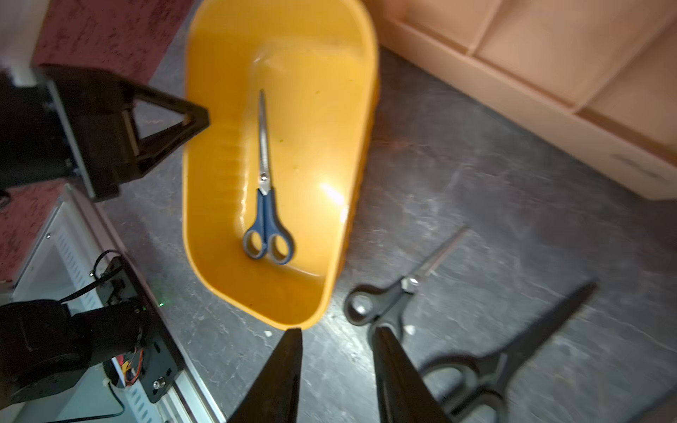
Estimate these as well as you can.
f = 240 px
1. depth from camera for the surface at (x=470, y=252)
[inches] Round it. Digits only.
8
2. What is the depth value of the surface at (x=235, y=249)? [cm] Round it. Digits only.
28
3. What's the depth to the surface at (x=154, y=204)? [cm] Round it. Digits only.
37
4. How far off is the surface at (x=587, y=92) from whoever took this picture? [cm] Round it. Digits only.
16
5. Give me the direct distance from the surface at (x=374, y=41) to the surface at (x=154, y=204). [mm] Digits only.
386
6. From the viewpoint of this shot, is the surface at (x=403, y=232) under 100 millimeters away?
no
